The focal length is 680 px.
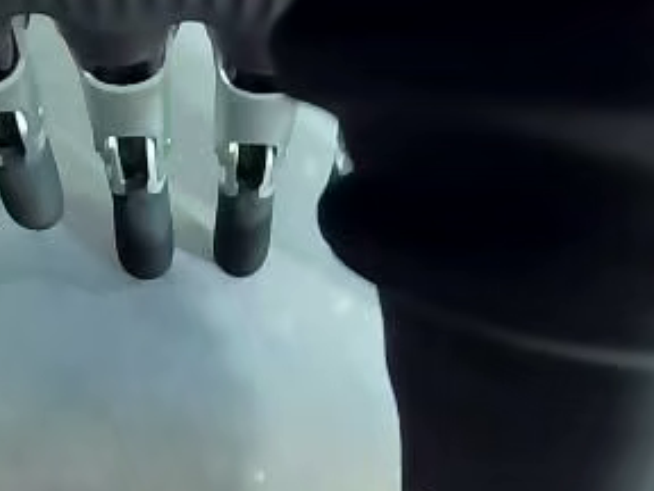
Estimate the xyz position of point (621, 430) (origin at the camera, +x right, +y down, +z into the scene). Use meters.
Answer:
(0.023, 0.015, 0.054)

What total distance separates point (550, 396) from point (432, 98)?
0.081 ft

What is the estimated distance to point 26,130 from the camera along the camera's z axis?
5.78 inches

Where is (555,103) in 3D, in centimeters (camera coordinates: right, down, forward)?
(1.5, -0.9, 4.9)

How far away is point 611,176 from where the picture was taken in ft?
0.165

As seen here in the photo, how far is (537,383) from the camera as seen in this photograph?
0.180 feet

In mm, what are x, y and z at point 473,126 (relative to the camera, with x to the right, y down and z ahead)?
(10, -8, 52)

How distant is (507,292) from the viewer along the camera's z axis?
53mm

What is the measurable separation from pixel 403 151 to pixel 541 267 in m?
0.014

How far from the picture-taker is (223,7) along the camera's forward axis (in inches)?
3.13

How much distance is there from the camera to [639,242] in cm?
5.0

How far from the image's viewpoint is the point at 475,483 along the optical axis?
61 mm

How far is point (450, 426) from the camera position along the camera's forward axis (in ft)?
0.199

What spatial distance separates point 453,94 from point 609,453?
31 mm

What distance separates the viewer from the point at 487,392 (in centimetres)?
5.7
